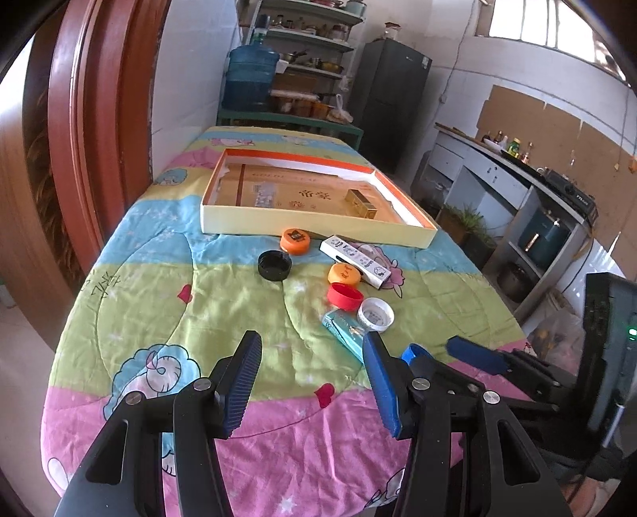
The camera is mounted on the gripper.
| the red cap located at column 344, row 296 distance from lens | 7.7 inches |
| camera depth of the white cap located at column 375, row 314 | 8.0 inches |
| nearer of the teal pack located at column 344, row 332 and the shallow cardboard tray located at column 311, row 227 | the teal pack |
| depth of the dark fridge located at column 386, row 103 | 74.2 inches |
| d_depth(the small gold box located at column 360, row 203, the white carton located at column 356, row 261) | 3.8 inches |
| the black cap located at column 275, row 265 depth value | 8.7 inches |
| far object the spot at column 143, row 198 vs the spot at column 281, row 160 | the spot at column 281, row 160 |
